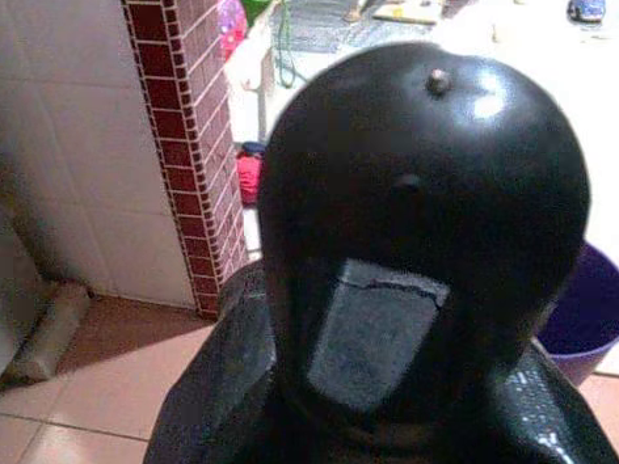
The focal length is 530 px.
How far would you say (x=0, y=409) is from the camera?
36.43 inches

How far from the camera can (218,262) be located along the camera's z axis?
96.3 cm

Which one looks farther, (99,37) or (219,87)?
(219,87)

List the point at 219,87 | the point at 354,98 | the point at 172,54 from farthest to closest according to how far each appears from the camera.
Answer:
the point at 219,87 → the point at 172,54 → the point at 354,98

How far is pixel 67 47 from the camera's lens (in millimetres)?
751

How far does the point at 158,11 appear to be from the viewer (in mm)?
681

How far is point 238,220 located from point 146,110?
32.7cm

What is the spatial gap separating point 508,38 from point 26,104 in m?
1.798

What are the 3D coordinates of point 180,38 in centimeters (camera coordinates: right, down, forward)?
(-16.7, -24.9, 70.3)

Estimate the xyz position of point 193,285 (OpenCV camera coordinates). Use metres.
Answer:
(-0.222, 0.103, 1.023)

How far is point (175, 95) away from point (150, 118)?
0.064 metres

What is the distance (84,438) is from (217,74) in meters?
0.641

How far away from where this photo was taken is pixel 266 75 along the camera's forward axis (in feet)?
4.531

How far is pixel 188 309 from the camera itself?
1.085 meters

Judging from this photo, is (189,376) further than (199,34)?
No

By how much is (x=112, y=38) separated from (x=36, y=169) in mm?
323

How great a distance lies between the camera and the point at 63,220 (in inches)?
39.06

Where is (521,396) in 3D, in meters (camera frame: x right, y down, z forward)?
(0.026, 0.020, 0.064)

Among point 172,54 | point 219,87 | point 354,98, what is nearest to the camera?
point 354,98

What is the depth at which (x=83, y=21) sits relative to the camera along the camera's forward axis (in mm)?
717

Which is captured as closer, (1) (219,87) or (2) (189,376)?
(2) (189,376)

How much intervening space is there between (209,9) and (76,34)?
18.9cm

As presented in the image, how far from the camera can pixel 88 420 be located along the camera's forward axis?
0.909m
